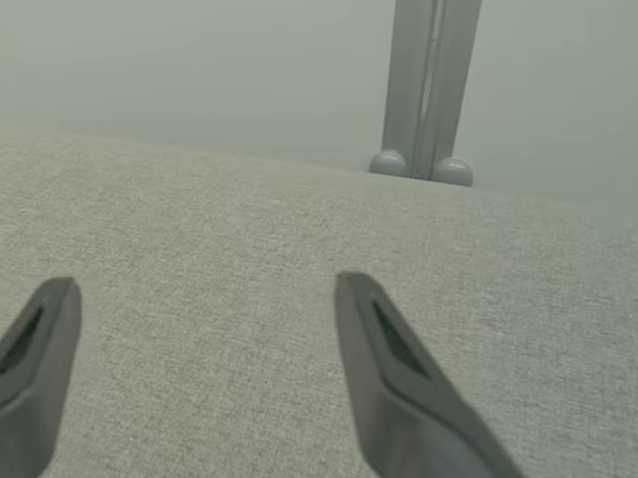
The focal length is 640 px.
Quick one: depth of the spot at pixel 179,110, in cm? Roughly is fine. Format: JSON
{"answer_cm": 77}
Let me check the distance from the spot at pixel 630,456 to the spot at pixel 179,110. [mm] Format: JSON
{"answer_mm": 642}
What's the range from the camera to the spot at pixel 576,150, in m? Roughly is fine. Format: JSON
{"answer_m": 0.68}
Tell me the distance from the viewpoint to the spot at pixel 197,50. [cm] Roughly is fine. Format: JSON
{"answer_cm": 73}
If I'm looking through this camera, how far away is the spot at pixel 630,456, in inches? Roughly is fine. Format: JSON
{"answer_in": 10}
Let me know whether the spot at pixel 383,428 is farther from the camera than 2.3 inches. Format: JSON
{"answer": true}
